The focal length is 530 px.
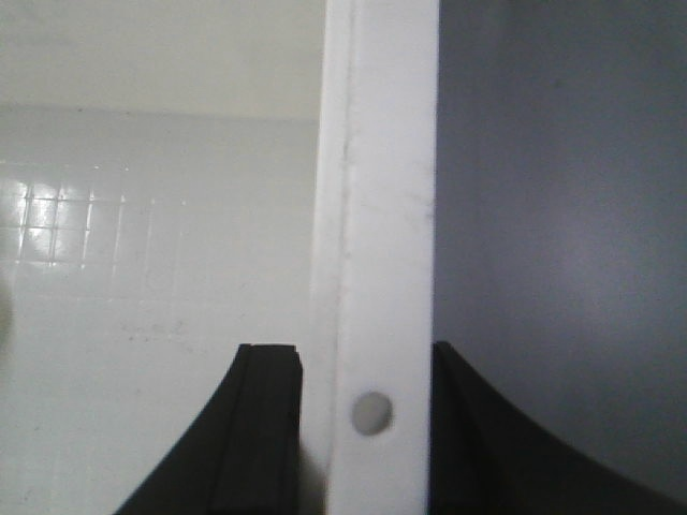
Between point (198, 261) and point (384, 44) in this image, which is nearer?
point (384, 44)

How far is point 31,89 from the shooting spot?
11.74 inches

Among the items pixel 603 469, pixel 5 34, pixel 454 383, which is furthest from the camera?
pixel 5 34

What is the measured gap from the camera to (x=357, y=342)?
75 millimetres

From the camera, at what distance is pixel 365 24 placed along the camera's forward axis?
0.287 feet

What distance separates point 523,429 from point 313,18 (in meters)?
0.178

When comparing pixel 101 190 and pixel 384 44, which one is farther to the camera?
pixel 101 190

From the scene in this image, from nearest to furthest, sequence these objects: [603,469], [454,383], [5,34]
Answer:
1. [603,469]
2. [454,383]
3. [5,34]

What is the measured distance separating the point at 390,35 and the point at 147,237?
0.252 meters

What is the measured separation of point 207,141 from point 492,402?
0.257m

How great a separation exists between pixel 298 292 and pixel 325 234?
0.218m

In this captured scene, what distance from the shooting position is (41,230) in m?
0.310

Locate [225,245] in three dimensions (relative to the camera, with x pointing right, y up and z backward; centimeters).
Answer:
(-6.7, -0.3, -30.3)

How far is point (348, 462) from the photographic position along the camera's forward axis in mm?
71

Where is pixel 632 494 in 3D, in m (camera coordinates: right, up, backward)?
(0.036, -0.032, -0.066)

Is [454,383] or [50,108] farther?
[50,108]

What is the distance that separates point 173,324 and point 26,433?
0.317 feet

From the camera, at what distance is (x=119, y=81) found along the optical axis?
0.923 ft

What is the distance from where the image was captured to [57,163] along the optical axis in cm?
31.3

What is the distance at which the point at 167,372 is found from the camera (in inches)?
11.51

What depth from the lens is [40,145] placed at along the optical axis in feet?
1.034

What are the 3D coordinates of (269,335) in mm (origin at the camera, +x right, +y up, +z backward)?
(-41, -53, -295)
